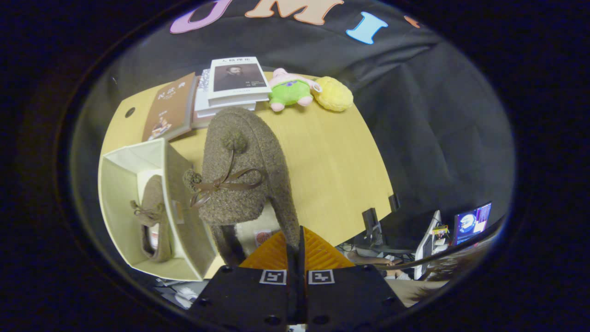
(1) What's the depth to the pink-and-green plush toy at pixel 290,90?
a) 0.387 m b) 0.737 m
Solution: a
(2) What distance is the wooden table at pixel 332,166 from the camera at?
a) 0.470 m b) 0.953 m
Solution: a
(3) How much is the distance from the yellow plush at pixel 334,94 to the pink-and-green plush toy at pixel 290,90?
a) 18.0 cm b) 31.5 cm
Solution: a
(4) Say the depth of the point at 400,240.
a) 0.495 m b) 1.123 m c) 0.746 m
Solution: b
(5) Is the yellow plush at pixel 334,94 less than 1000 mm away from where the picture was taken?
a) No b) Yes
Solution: b
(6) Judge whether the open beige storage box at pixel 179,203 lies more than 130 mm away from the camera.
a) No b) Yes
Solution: b
